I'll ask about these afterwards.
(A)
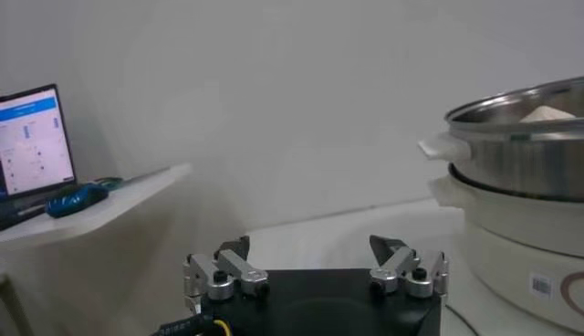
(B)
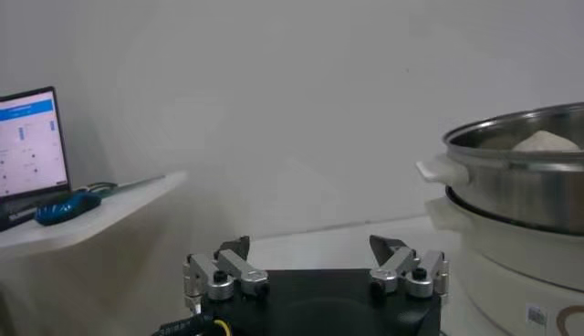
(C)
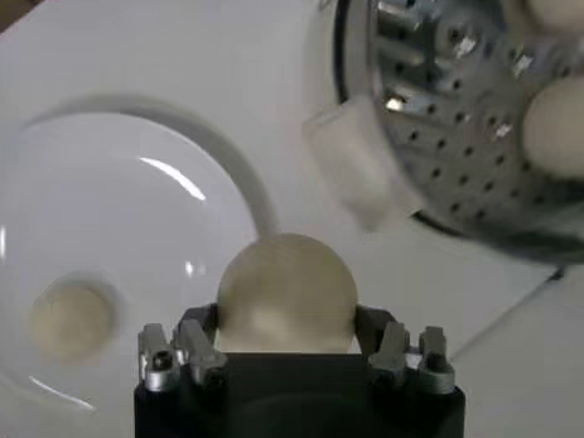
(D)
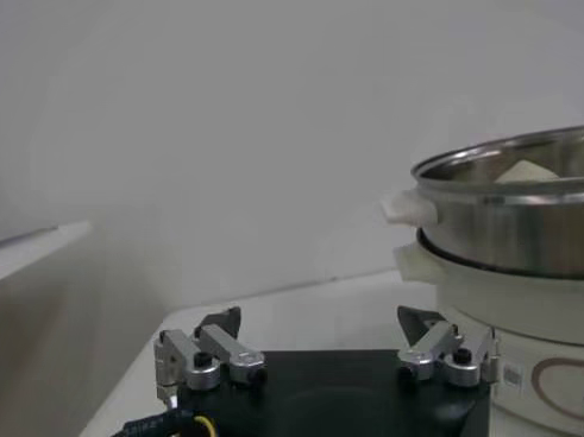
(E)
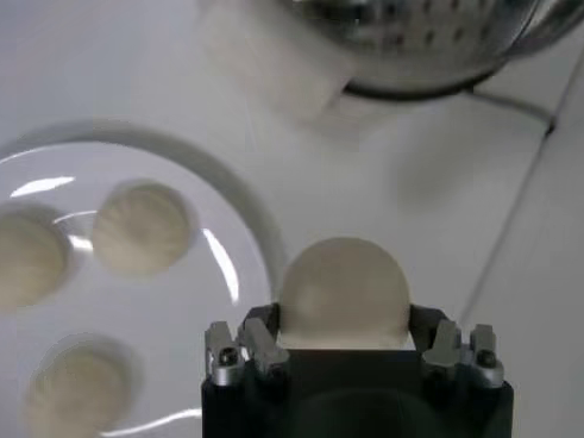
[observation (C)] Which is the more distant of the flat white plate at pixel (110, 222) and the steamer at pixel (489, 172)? the flat white plate
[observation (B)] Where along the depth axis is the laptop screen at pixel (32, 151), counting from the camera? 69.0 cm
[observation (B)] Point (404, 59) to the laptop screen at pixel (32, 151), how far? 86.4 cm
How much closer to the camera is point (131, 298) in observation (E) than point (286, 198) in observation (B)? 31.6 cm
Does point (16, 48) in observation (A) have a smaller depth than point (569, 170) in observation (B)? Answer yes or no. no
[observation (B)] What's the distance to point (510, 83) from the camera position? 60.8 cm
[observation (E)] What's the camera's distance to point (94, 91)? 40.1 cm
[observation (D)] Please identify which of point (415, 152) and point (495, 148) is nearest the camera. point (495, 148)
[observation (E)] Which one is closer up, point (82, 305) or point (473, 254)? point (82, 305)
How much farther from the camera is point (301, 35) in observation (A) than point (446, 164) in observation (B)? 29.7 cm
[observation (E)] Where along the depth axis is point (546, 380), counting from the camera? 52.9 cm
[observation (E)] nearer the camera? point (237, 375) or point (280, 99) point (237, 375)
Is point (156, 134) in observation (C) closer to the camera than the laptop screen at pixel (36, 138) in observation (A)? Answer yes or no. yes
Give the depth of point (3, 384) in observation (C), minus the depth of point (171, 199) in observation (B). -33.0 cm
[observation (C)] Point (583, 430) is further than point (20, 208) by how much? 21.8 cm
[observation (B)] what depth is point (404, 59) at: 62.9 cm
